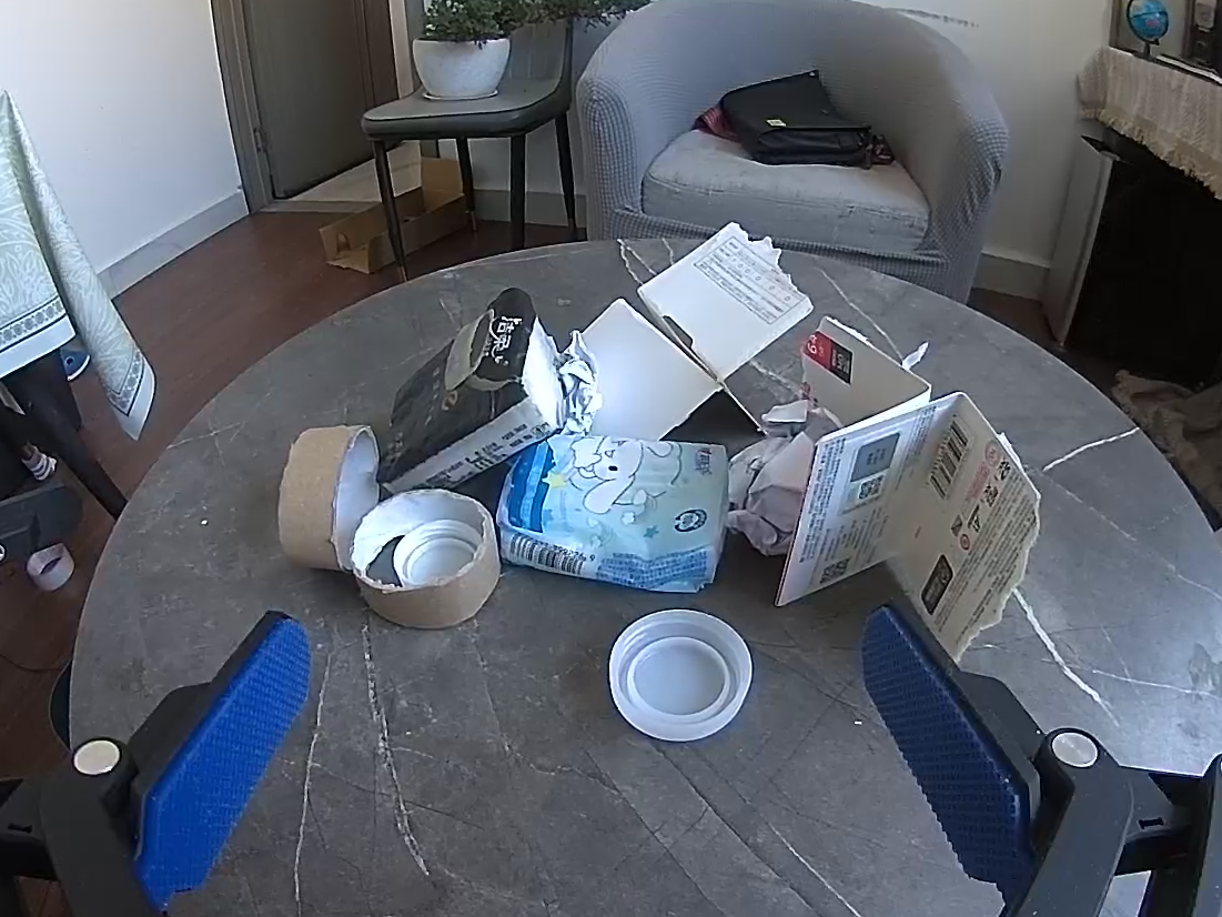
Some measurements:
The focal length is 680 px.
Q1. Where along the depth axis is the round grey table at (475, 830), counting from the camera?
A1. 0.152 m

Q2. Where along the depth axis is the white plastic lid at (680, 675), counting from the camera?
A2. 0.187 m

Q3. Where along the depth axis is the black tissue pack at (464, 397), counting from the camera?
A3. 0.228 m

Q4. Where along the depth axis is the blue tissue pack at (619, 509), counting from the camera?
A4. 0.230 m

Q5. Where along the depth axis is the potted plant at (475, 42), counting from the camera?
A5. 1.288 m

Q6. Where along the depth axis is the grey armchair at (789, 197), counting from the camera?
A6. 1.020 m

